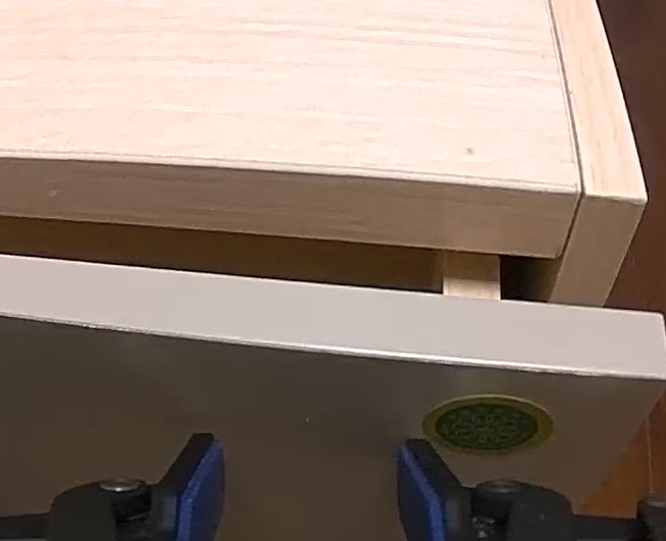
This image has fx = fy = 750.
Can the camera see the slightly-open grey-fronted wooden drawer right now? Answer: Yes
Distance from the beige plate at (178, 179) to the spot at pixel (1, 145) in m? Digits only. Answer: Beige plate not visible
